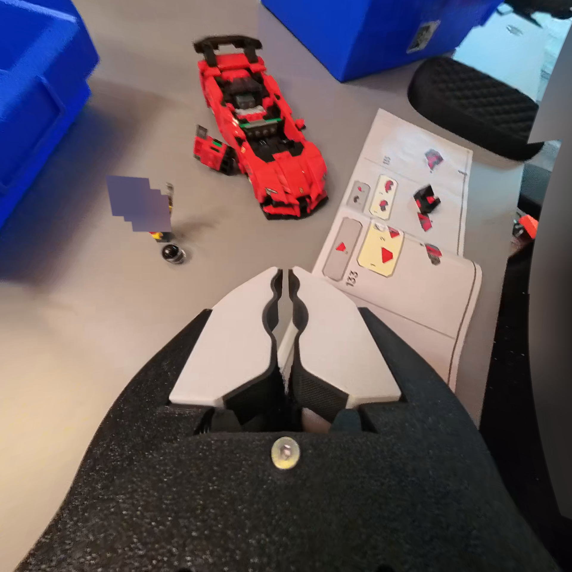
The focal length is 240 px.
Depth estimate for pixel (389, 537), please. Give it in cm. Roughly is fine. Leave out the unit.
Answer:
4
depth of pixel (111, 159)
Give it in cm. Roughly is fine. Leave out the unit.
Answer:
20
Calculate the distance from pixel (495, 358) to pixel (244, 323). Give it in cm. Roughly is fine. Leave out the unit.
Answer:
23
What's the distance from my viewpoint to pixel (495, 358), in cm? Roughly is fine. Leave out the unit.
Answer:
20
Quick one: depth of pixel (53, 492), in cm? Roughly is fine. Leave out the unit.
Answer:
13
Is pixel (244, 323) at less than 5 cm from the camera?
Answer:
no
